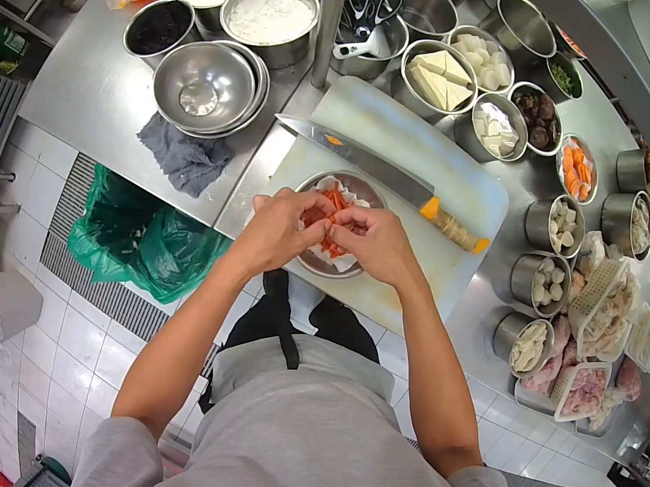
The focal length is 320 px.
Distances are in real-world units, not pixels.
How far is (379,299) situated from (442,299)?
4.57 inches

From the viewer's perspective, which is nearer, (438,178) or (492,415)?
(438,178)

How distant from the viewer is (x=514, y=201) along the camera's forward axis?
577 millimetres

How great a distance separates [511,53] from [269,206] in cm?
58.9

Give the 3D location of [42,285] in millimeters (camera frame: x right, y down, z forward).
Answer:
(-1632, 207, 1302)

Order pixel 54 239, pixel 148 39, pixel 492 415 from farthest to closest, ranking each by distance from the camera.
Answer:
pixel 492 415
pixel 54 239
pixel 148 39

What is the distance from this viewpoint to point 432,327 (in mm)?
360

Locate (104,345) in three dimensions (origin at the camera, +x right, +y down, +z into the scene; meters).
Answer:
(-1.203, 0.544, 1.375)

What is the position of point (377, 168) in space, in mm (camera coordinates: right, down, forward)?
(86, -122, 506)

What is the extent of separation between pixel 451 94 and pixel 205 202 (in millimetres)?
457

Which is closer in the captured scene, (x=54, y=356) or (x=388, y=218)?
(x=388, y=218)

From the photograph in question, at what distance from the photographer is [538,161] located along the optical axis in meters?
0.570

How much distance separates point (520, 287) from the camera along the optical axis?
539 mm

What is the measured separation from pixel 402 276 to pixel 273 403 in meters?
0.217

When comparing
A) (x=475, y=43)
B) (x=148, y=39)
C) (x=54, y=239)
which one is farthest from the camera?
(x=54, y=239)

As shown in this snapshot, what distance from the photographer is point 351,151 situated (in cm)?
50.2

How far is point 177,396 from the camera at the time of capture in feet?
1.024

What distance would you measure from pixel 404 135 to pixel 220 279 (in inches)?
14.74

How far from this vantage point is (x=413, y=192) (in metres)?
0.513

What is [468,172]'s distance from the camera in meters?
0.520

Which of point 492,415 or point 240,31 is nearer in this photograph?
point 240,31

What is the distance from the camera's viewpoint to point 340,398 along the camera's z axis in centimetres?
35.3

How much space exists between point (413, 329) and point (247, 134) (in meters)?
0.435
